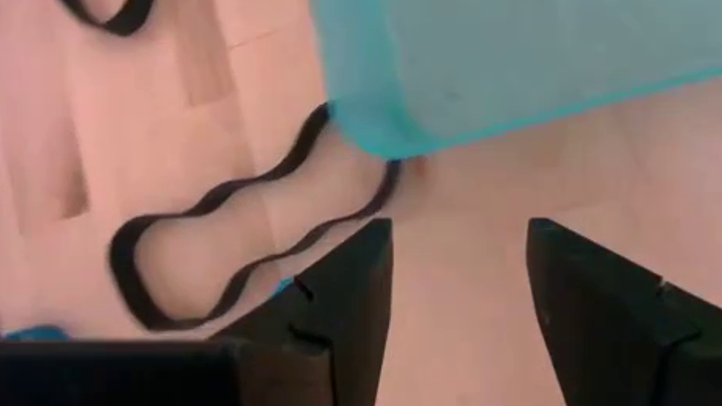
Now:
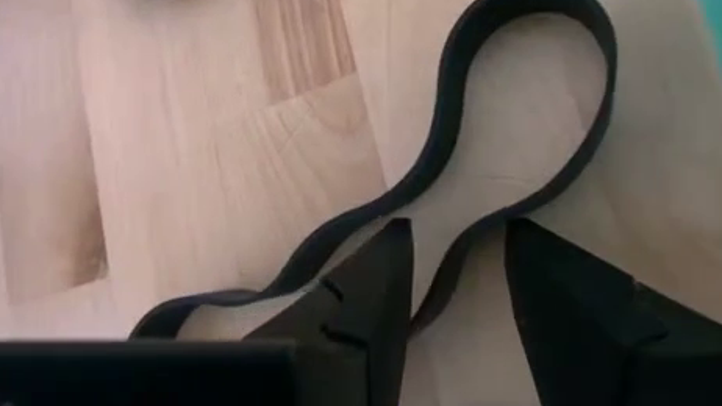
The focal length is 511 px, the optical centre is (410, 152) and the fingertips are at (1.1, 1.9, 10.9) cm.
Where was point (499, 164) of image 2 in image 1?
[327, 178]
